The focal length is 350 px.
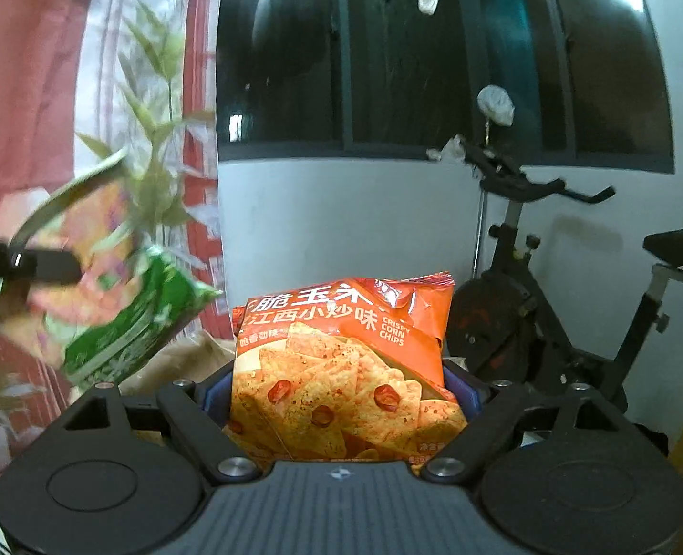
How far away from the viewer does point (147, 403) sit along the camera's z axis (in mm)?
77

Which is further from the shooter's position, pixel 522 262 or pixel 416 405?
pixel 522 262

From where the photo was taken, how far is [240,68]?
1204 mm

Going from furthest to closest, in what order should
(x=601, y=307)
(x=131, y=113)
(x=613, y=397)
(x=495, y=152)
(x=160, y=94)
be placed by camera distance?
1. (x=495, y=152)
2. (x=601, y=307)
3. (x=613, y=397)
4. (x=160, y=94)
5. (x=131, y=113)

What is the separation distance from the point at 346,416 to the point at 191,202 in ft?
2.567

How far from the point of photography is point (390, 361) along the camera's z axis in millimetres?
110

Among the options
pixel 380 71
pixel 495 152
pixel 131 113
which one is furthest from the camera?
pixel 380 71

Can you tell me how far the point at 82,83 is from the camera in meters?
0.460

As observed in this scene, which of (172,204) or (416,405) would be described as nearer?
(416,405)

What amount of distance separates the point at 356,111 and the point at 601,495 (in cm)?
154.5

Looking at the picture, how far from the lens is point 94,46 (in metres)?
0.456

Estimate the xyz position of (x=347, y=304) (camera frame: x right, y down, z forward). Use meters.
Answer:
(0.002, 0.009, 0.123)

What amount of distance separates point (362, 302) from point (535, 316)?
1165 millimetres

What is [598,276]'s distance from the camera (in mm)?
1056

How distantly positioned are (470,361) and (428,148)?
0.961 meters

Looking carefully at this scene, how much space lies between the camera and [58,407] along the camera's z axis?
0.478m

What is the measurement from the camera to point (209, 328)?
32.89 inches

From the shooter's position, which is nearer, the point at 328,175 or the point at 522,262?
the point at 522,262

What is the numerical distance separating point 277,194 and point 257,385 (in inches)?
44.95

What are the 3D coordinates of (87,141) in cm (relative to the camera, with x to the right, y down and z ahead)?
(-47.2, -25.3, 50.2)

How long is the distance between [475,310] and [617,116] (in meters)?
0.978

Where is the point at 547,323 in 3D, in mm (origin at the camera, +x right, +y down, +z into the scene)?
(673, 149, 1019)

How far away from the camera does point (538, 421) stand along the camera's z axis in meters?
0.073
